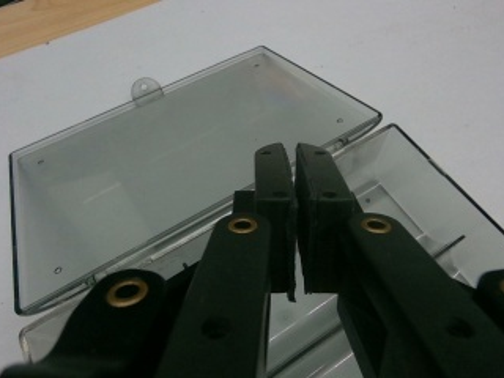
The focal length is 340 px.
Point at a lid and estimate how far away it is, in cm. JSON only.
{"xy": [139, 172], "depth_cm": 21.0}
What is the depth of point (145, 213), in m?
0.20
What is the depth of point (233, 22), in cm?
28.0
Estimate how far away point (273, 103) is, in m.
0.24
